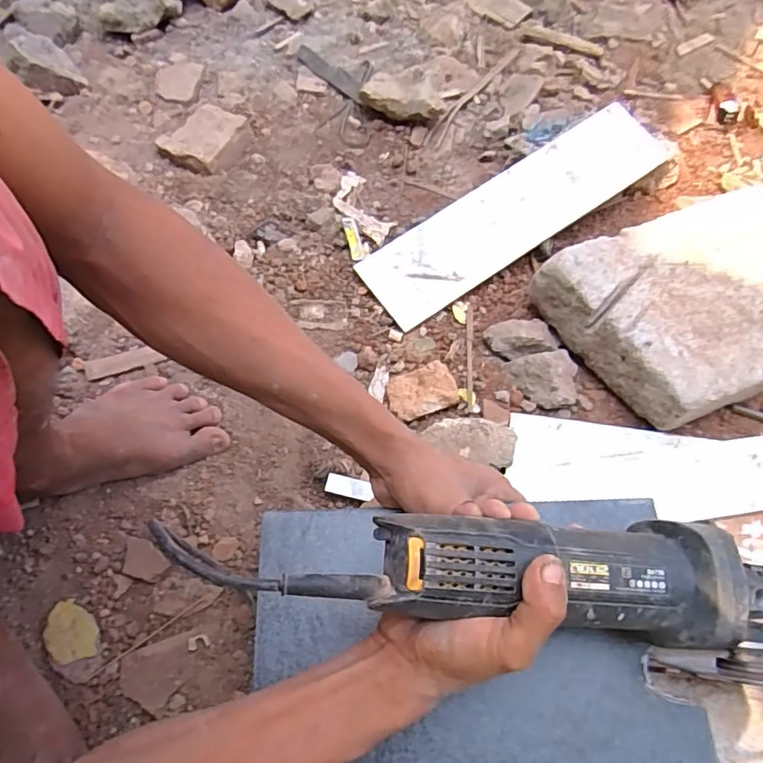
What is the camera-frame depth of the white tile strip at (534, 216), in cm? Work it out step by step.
Opposite edges: (378, 303), (648, 130)
Actual size across the view: about 36.7 cm
Apparent size = sqrt((648 - 378)^2 + (303 - 130)^2) = 321 px
Focal length: about 540 px
Distance = focal length * actual size / apparent size = 540 * 36.7 / 321 = 61.7 cm
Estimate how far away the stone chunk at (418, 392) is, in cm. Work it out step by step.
Opposite edges: (387, 405), (455, 379)
Actual size across the view: about 7.3 cm
Apparent size = sqrt((455 - 387)^2 + (405 - 379)^2) = 73 px
Distance = focal length * actual size / apparent size = 540 * 7.3 / 73 = 54.0 cm
